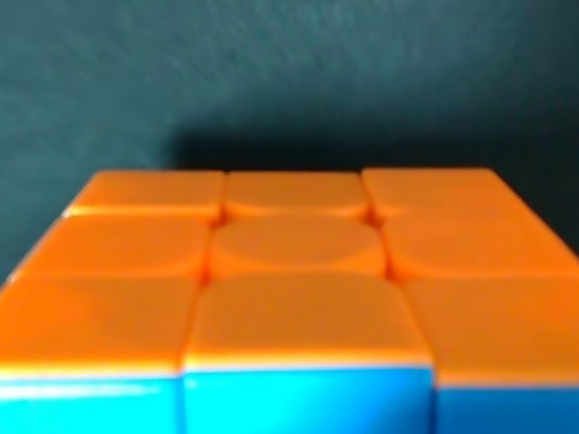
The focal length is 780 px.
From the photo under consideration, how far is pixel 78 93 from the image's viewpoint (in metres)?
0.128

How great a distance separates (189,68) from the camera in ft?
0.417

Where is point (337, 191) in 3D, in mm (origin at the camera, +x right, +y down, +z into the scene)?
(6, -3, 106)

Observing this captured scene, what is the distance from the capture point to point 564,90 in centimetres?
13.0

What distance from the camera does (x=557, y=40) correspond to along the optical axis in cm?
12.7

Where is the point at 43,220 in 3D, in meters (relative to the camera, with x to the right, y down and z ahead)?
(-0.043, 0.001, 0.135)

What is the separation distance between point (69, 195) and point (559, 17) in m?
0.085

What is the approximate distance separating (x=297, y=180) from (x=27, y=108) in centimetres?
5.0

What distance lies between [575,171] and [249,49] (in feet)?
0.191

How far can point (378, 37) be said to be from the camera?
12.6 cm

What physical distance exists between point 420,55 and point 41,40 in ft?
0.200

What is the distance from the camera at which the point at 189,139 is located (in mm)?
131

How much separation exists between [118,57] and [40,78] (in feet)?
0.045

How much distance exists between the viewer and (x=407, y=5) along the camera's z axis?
125mm

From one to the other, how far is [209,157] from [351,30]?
31mm

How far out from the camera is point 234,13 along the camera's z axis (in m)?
0.124

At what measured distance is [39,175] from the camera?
13.3cm

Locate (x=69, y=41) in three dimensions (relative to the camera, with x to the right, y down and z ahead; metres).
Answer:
(-0.035, -0.028, 0.125)
